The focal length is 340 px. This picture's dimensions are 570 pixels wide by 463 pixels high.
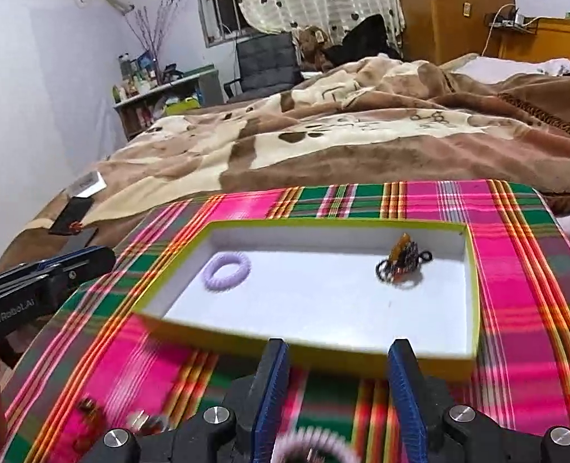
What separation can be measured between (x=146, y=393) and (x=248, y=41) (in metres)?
2.653

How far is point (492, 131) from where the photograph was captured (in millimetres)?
725

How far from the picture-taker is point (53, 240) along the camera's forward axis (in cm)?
69.3

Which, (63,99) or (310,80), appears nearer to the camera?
(310,80)

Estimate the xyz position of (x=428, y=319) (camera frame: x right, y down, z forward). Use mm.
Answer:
(108, 67, 239)

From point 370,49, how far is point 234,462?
261.1cm

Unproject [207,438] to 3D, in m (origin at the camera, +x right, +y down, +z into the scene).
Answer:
(-0.020, 0.047, 0.068)

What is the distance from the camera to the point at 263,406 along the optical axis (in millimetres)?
81

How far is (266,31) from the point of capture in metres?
2.286

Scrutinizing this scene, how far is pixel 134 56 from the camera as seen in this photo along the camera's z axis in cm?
240.1

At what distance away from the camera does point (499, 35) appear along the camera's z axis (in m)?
1.471

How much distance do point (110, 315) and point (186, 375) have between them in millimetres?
150

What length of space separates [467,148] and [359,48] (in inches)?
75.40

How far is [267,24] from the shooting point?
227.0 centimetres

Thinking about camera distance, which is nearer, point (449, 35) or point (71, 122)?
point (449, 35)

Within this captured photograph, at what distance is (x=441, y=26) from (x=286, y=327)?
1.991 metres

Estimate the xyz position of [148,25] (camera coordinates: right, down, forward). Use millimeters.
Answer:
(-1195, -1724, 2322)

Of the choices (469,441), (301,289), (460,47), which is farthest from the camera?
(460,47)

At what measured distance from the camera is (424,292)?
26.5cm

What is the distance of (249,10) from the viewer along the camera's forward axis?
2.222 metres

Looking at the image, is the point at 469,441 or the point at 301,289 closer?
the point at 469,441

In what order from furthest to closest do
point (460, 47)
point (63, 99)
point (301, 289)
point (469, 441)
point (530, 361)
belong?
point (63, 99) > point (460, 47) > point (301, 289) > point (530, 361) > point (469, 441)

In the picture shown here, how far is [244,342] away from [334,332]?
0.230ft
